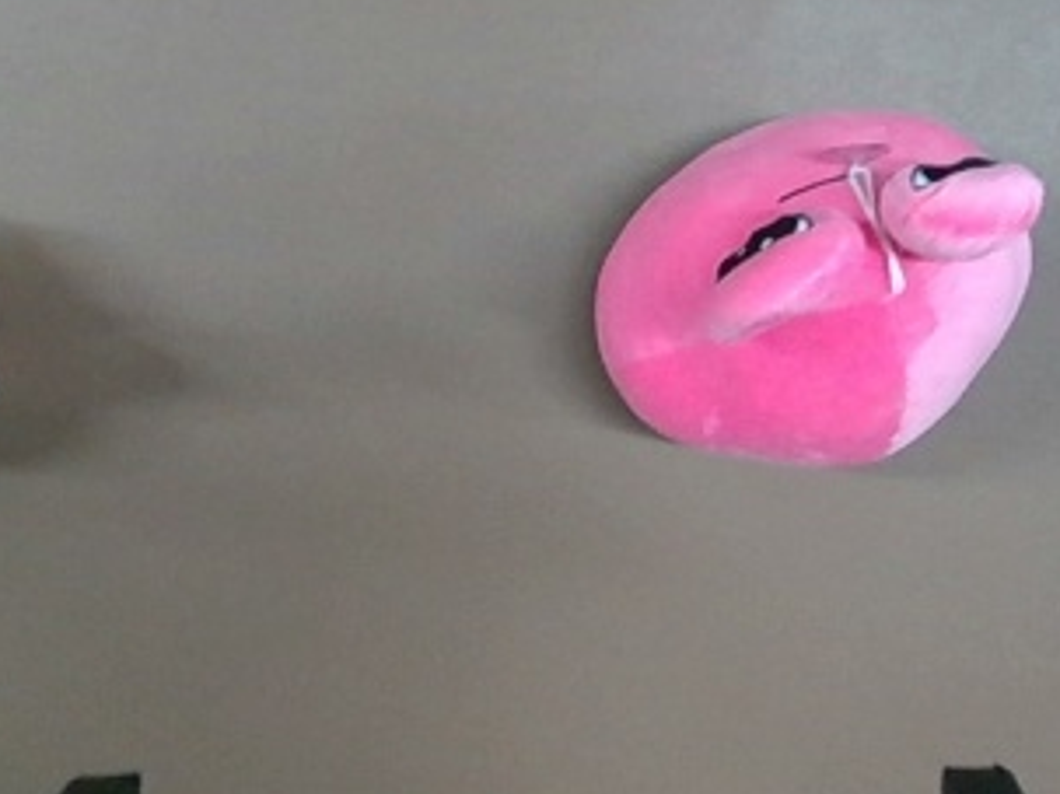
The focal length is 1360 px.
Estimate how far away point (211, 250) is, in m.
0.664
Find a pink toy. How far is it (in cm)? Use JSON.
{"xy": [816, 285], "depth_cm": 47.9}
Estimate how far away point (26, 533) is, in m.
0.678
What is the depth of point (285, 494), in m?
0.676
